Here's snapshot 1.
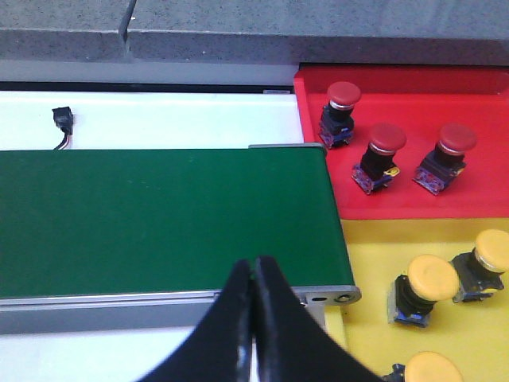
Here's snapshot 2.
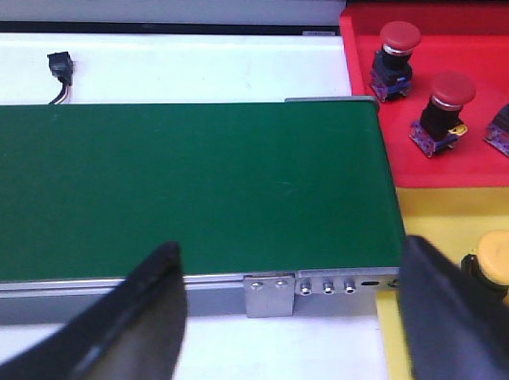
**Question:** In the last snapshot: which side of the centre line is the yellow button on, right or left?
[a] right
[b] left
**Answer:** [a] right

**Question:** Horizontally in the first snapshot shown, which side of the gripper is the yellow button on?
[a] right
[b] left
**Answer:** [a] right

